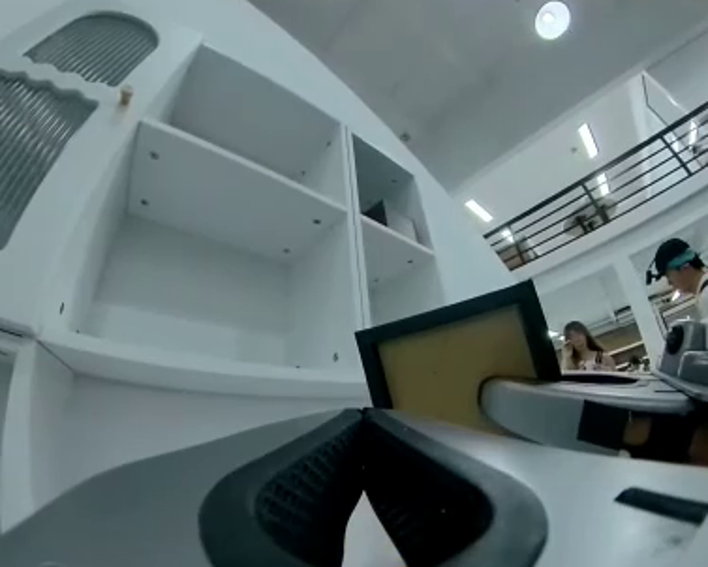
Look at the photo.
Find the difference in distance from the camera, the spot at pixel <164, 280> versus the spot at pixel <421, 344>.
Subtracting the depth of the spot at pixel <421, 344> from that of the spot at pixel <164, 280> gives 13.8 inches.
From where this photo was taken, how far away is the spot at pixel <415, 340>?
The spot at pixel <415, 340> is at a depth of 6.9 inches.
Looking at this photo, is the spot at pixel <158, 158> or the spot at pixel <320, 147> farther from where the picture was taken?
Of the two, the spot at pixel <158, 158> and the spot at pixel <320, 147>, the farther is the spot at pixel <320, 147>.
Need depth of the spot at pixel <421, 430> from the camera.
The camera sees the spot at pixel <421, 430> at a depth of 3.4 inches.
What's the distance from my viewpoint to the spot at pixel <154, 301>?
In camera coordinates, the spot at pixel <154, 301> has a depth of 19.6 inches.
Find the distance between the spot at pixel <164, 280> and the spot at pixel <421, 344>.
The vector from the spot at pixel <164, 280> to the spot at pixel <421, 344> has a length of 21.9 inches.
